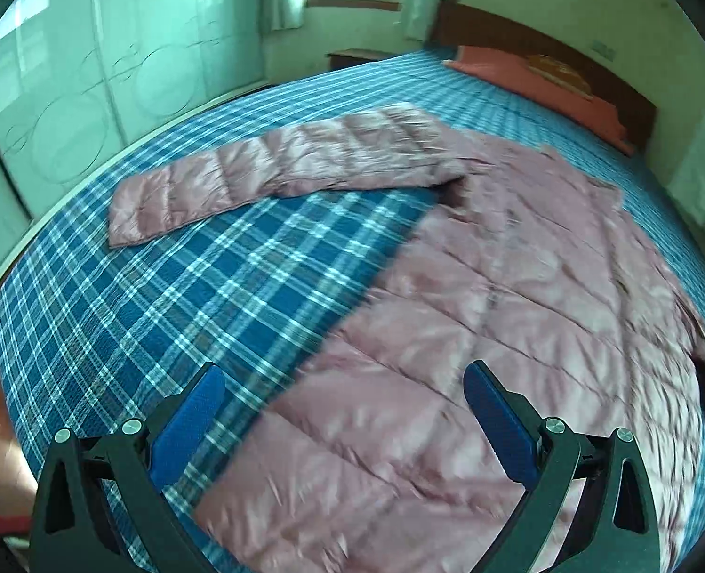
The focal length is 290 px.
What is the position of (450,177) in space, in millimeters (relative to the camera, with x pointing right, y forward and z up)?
(113, 307, 125)

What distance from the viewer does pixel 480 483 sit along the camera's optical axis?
0.463ft

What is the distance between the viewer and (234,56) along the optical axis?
5.217 feet

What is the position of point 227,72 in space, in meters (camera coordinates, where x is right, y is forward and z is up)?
(-0.953, 1.645, 1.657)

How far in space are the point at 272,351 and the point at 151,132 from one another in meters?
2.114

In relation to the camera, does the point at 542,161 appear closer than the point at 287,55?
Yes

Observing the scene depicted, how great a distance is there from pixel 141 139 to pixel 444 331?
7.094 feet

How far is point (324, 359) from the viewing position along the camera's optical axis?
185 millimetres

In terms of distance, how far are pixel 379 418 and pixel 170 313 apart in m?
0.182

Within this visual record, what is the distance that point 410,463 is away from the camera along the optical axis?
0.150 metres

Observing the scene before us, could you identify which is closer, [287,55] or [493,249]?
[493,249]

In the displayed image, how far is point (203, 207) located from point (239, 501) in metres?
0.269

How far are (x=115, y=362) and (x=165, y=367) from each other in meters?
0.054

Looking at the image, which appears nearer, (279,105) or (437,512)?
(437,512)

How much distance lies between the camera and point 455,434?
0.162 m

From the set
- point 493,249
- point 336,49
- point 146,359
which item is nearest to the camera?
point 146,359

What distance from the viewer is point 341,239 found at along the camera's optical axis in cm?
27.0

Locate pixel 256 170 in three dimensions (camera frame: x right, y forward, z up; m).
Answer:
(-0.106, 0.294, 0.129)

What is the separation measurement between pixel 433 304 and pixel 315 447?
5.25 inches

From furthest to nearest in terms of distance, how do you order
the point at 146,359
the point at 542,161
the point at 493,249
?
the point at 542,161 → the point at 493,249 → the point at 146,359

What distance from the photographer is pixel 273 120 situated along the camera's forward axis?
1.362 ft

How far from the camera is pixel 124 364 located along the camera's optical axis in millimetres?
175

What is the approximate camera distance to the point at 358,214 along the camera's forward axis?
292 millimetres
